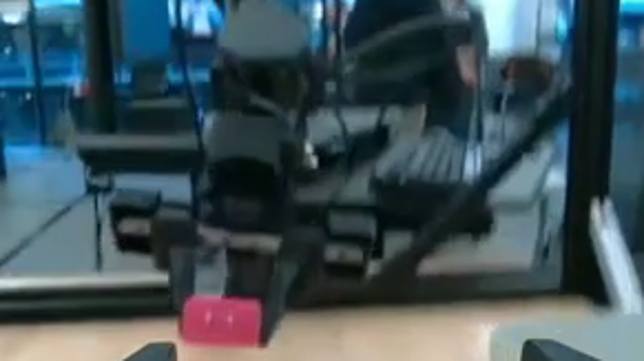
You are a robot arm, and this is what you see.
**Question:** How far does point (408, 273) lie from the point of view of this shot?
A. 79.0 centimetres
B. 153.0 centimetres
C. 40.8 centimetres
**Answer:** A

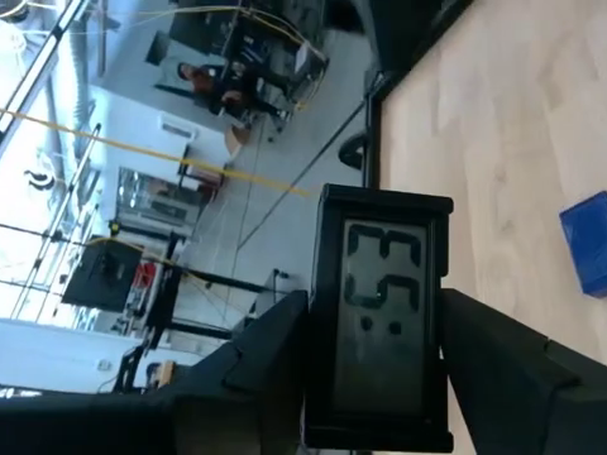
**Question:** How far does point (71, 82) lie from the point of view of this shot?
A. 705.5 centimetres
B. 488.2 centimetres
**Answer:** B

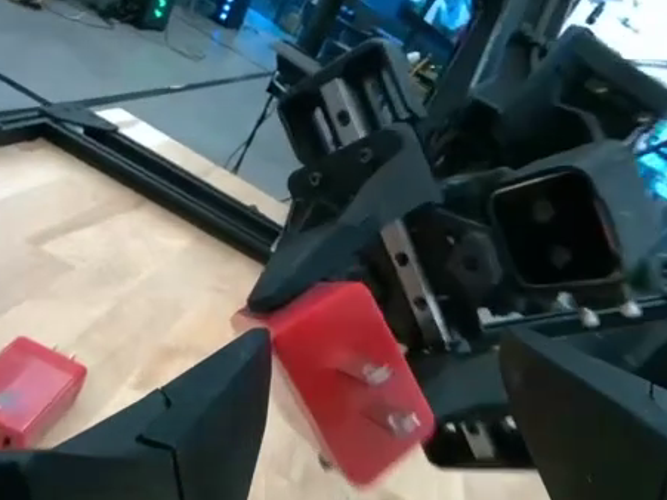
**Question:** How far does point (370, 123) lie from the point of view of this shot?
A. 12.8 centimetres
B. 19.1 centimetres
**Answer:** B

